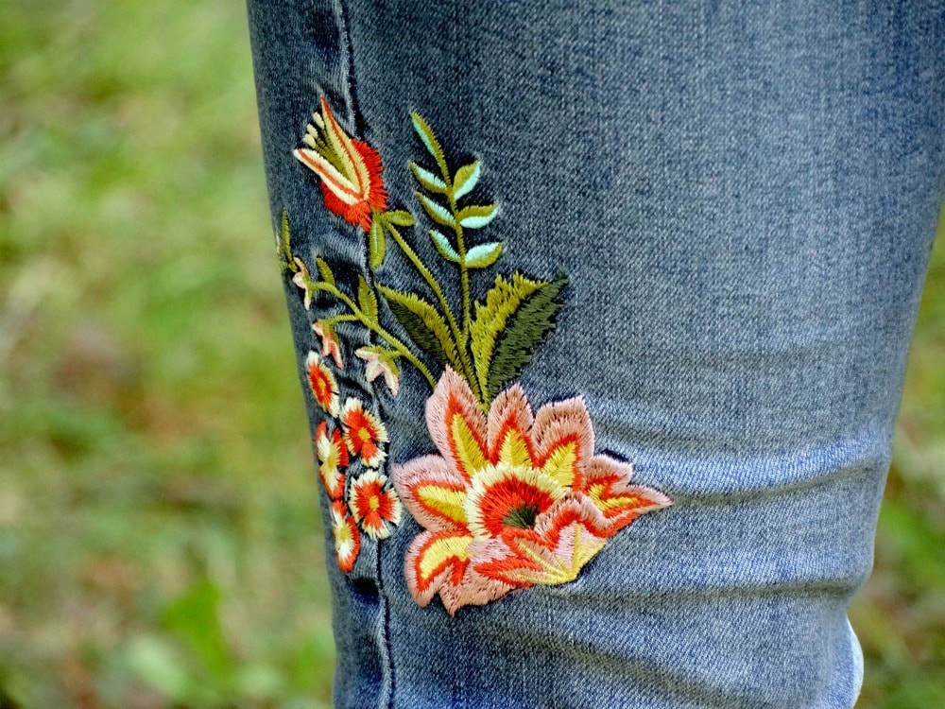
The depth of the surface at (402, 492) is 43 cm.
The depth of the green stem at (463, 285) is 41 cm.
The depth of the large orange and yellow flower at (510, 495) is 42 cm.
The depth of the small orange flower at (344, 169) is 41 cm.
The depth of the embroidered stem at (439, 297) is 41 cm.
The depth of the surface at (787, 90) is 38 cm.
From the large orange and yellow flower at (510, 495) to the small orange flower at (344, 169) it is 10 cm.
